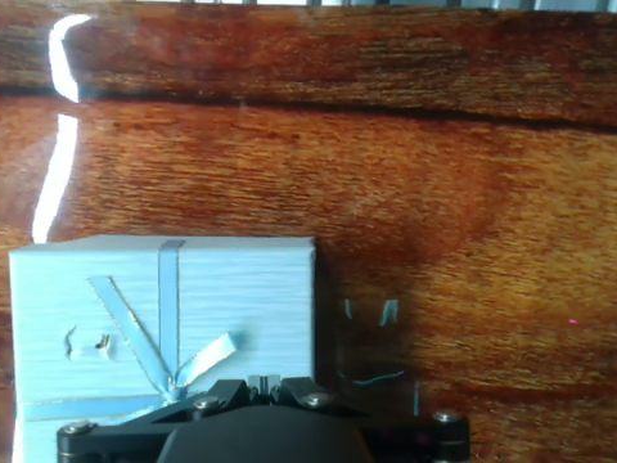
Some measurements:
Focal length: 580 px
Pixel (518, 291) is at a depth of 351 millimeters.
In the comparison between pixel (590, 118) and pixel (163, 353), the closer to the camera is pixel (163, 353).
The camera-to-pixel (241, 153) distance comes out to 365 millimeters.
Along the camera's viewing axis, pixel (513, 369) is 356 millimeters out.
